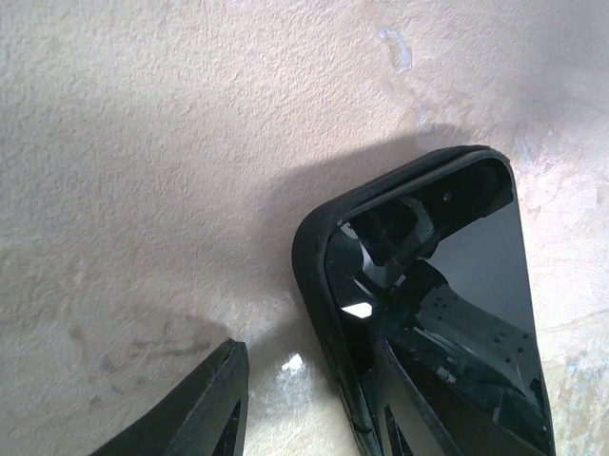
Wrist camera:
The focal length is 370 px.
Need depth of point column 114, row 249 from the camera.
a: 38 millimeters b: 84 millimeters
b
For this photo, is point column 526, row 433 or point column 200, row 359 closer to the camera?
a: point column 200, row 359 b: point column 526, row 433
a
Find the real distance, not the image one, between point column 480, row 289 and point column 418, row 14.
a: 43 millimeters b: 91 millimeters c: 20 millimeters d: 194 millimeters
b
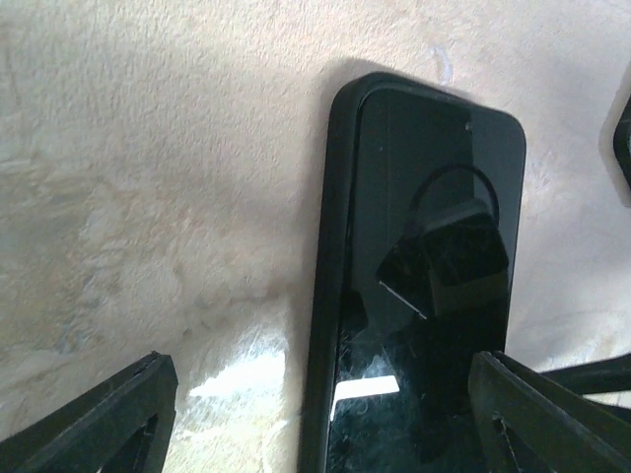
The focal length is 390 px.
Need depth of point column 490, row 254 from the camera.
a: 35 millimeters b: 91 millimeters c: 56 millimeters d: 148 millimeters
d
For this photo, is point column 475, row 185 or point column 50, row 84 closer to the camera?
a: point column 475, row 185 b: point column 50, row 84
b
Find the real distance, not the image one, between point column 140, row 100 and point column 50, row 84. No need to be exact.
17 millimeters
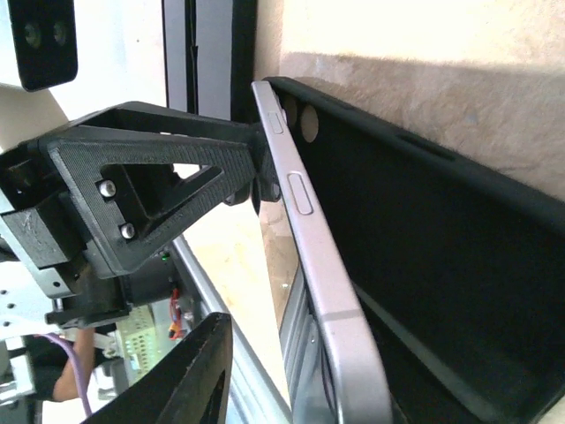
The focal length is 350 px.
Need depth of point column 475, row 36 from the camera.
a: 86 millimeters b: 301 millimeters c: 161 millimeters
a
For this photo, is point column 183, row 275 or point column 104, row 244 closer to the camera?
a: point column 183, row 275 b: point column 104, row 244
b
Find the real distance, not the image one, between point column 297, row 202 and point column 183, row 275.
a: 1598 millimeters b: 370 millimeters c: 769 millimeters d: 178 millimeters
b
